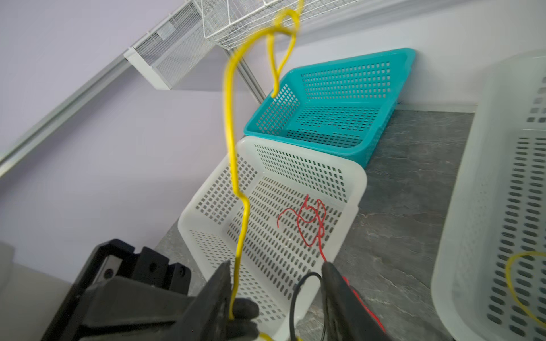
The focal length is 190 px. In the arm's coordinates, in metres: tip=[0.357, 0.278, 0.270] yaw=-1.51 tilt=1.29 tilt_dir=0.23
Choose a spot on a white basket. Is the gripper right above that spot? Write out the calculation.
White basket: at (495, 225)
Going straight down, the gripper lands at: (369, 329)
Gap right in the picture: about 0.186 m
Gap up in the picture: about 0.086 m
Picture right, in the arm's axes = (cos(yaw), sin(yaw)) = (cos(-1.51), sin(-1.51)) = (0.061, -0.998)
Picture up, in the arm's axes = (-sin(yaw), cos(yaw)) = (0.998, 0.061)
Move = gap right * picture right + gap up * picture up = 0.186 * (0.061, -0.998) + 0.086 * (0.998, 0.061) = (0.097, -0.180) m
New position = tip + move = (0.357, 0.278) + (0.097, -0.180) = (0.454, 0.098) m
Length of the move = sqrt(0.097^2 + (-0.180)^2) = 0.204 m
Lined up (within 0.02 m)? 0.204 >= 0.02, so no
